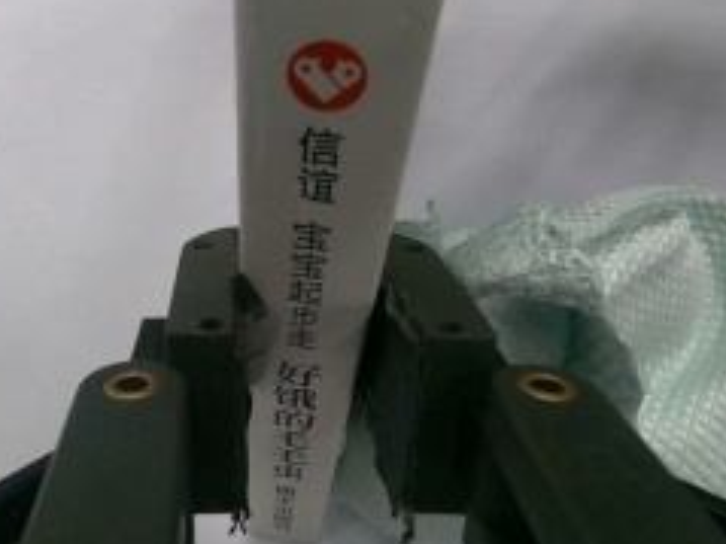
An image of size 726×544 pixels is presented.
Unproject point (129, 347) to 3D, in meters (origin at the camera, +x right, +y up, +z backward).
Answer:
(-0.062, -0.020, -0.168)

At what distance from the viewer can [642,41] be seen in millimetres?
302

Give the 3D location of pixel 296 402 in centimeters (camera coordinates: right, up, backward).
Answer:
(-1.0, -2.0, -9.8)

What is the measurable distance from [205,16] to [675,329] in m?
0.217

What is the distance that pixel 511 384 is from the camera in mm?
79

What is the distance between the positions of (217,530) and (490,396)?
0.089 metres

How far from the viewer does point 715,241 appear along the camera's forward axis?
175 millimetres

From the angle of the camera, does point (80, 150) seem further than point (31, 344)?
Yes

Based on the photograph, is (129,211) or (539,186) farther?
(539,186)

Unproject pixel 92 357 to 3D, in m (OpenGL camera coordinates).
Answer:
(-0.071, -0.022, -0.165)

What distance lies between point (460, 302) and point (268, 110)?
38 mm

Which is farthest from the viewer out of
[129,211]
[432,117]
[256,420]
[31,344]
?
[432,117]

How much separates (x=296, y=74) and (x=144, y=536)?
0.045m

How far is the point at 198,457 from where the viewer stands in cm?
8.1

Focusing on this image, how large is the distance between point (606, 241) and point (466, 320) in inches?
3.34

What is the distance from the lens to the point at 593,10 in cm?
31.4

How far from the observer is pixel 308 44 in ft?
0.210

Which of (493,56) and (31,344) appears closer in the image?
(31,344)

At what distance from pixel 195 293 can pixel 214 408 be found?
1.6 cm

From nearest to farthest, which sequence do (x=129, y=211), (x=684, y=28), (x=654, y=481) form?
(x=654, y=481)
(x=129, y=211)
(x=684, y=28)

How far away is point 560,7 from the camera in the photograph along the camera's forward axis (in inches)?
12.32

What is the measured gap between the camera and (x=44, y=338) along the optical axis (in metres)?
0.166

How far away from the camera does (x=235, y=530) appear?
0.141m
